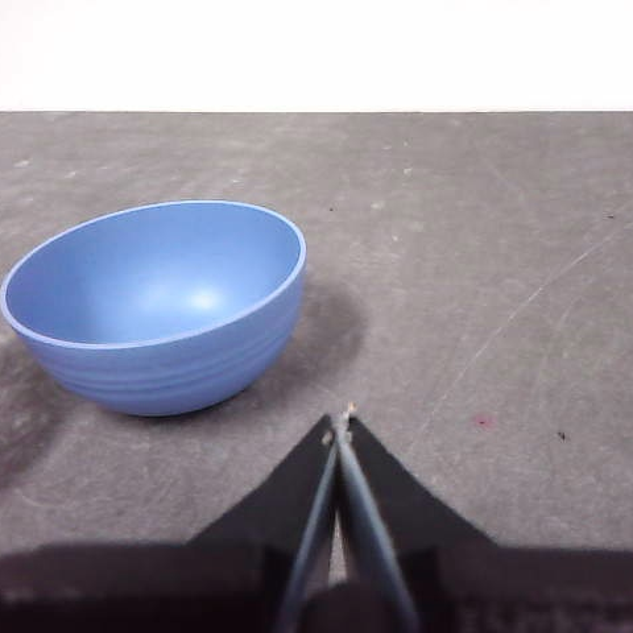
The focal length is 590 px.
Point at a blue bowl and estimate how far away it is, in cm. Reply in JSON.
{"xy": [153, 309], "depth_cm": 36.2}
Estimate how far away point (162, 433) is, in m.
0.302
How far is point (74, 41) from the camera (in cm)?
77.1
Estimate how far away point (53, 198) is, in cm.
56.7
